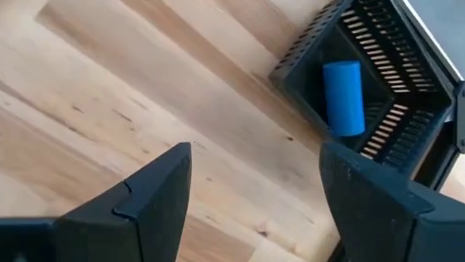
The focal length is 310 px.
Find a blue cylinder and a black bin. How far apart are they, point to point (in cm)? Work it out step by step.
Blue cylinder: at (340, 72), depth: about 26.1 cm
Black bin: at (359, 29), depth: about 26.8 cm
Offset across the image: about 4.3 cm
Depth offset = 26.8 - 26.1 = 0.7 cm
Distance = sqrt(offset across the image^2 + depth offset^2) = sqrt(4.3^2 + 0.7^2) = 4.4 cm
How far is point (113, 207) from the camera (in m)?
0.062
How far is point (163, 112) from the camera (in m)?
0.229
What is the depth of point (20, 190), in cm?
19.8
